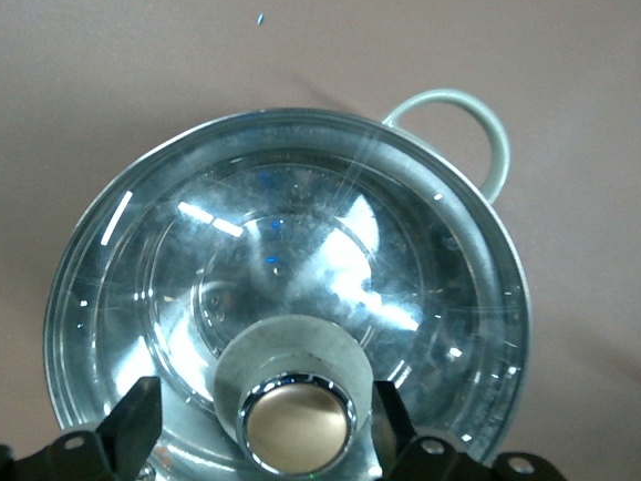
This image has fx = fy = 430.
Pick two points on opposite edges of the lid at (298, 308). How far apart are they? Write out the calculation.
Real span ~ 22.8 cm
Edge pixels: (48, 308), (527, 308)
Span in pixels = 527 - 48 = 479 px
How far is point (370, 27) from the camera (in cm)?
31.1
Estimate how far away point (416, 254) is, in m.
0.28
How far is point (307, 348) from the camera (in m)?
0.17
